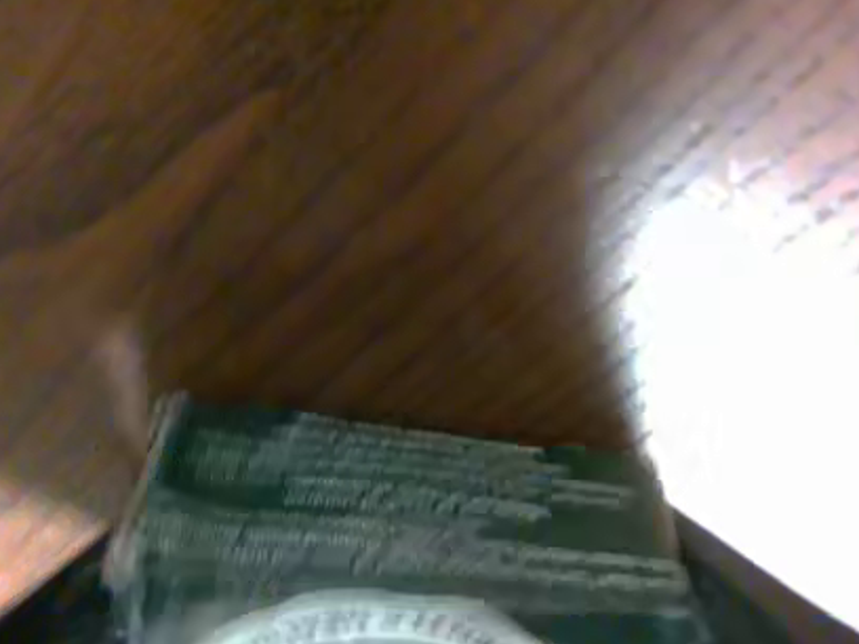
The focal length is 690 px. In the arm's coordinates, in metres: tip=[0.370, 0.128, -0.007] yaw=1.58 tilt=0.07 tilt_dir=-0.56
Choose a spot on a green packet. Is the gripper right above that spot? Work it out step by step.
Green packet: at (352, 560)
Going straight down, the gripper lands at: (377, 542)
Offset right in the image ≈ -0.001 m
Offset up in the image ≈ 0.023 m, ignoring height (the point only appears below the landing spot because of the viewpoint)
Image right, in the arm's axes = (cos(yaw), sin(yaw)) = (cos(1.58), sin(1.58)) = (-0.009, 1.000)
Image up, in the arm's axes = (-sin(yaw), cos(yaw)) = (-1.000, -0.009)
Move = offset right × image right + offset up × image up = -0.001 × (-0.009, 1.000) + 0.023 × (-1.000, -0.009) = (-0.023, -0.001) m
Target = tip + move = (0.370, 0.128) + (-0.023, -0.001) = (0.347, 0.127) m
Length of the move = √((-0.023)² + (-0.001)²) = 0.023 m
Lined up (within 0.02 m)? 0.023 ≥ 0.02, so no
